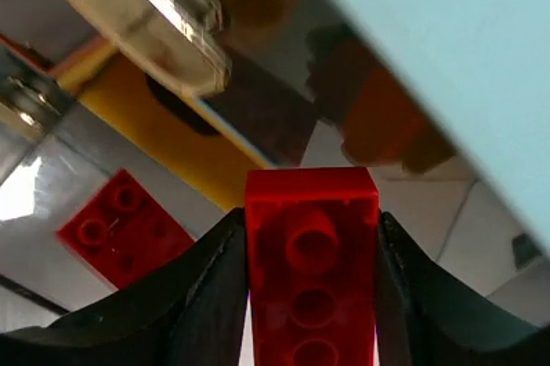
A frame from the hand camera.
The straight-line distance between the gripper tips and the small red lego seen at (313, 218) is 27 millimeters.
